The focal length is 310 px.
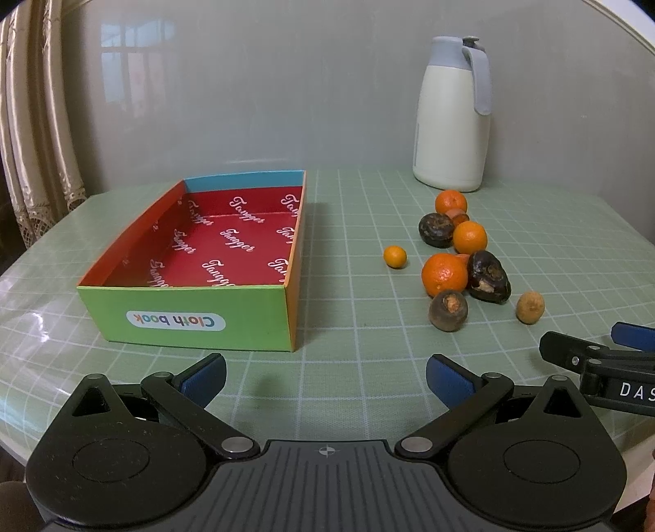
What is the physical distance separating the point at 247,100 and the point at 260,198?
26.6 centimetres

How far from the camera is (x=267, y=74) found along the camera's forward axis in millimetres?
447

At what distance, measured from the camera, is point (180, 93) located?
45.8cm

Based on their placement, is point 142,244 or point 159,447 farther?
point 142,244

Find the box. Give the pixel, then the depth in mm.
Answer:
(184, 319), 178 mm

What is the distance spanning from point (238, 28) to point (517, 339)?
618 mm

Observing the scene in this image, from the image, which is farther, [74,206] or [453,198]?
[74,206]

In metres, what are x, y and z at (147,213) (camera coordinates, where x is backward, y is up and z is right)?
(-0.270, 0.072, -0.185)

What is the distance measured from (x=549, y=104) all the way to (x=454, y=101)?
11.98 inches

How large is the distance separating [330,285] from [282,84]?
41.7 cm

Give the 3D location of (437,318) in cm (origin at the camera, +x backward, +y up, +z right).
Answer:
(-20.9, -2.5, 7.9)

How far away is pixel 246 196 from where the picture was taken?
0.360 meters

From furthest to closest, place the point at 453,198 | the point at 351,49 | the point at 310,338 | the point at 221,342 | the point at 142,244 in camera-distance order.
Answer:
the point at 351,49 → the point at 453,198 → the point at 142,244 → the point at 310,338 → the point at 221,342

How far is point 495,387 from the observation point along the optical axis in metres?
0.081

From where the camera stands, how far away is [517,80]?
41.3cm

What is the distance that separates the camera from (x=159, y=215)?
0.957 feet

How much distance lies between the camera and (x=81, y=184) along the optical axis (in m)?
0.510

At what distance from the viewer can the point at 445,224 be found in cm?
30.8
